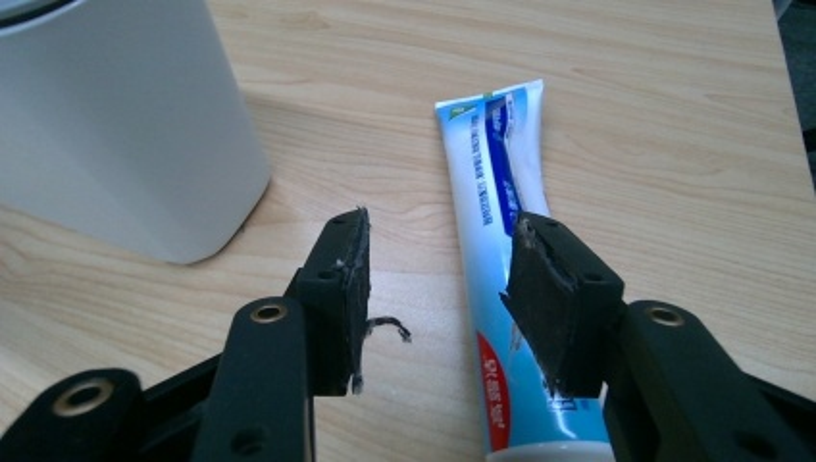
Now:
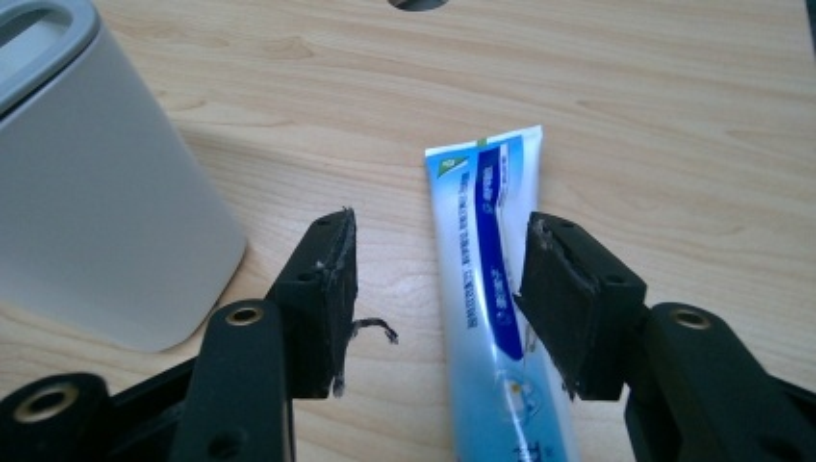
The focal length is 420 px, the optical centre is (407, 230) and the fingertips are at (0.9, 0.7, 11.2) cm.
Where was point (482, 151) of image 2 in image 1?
[488, 100]
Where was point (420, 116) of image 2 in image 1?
[429, 78]
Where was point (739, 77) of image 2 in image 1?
[715, 53]
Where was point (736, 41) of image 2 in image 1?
[711, 24]
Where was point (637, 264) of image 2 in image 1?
[628, 197]
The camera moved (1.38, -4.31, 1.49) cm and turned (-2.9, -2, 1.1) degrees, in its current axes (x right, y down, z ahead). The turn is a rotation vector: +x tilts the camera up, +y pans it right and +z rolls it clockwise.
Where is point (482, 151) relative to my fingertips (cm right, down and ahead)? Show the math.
Match in image 1: (488, 100)
Lens distortion: small
With the camera's turn undone = (488, 100) rotated by (2.9, 2, -1.1) degrees = (502, 74)
Shift in y = 74 - 151 = -77 px
Pixels from centre = 74 - 230 = -156 px
Depth = (focal length * move down - pixels from centre * move ahead) / shift = (420 * (-4.31) - (-156) * 1.49) / (-77) = (-1810.2 - (-232.44)) / (-77) = -1577.76 / (-77) = 20.5 cm
Right of the camera = (x - centre x) * depth / focal length = (482 - 407) * 20.5 / 420 = 3.7 cm
Down from the camera = (y - centre y) * depth / focal length = (151 - 230) * 20.5 / 420 = -3.9 cm
From the fingertips = (right, down, depth) - fingertips = (3.7, -3.9, 20.5) - (0.9, 0.7, 11.2) = (2.8, -4.6, 9.3) cm
Between the fingers? no
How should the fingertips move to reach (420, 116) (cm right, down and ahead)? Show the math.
Match in image 1: (429, 78)
Lens distortion: small
With the camera's turn undone = (429, 78) rotated by (2.9, 2, -1.1) degrees = (441, 53)
Shift in y = 53 - 116 = -63 px
Pixels from centre = 53 - 230 = -177 px
Depth = (focal length * move down - pixels from centre * move ahead) / shift = (420 * (-4.31) - (-177) * 1.49) / (-63) = (-1810.2 - (-263.73)) / (-63) = -1546.47 / (-63) = 24.5 cm
Right of the camera = (x - centre x) * depth / focal length = (420 - 407) * 24.5 / 420 = 0.8 cm
Down from the camera = (y - centre y) * depth / focal length = (116 - 230) * 24.5 / 420 = -6.7 cm
From the fingertips = (right, down, depth) - fingertips = (0.8, -6.7, 24.5) - (0.9, 0.7, 11.2) = (-0.1, -7.4, 13.3) cm
Between the fingers? no
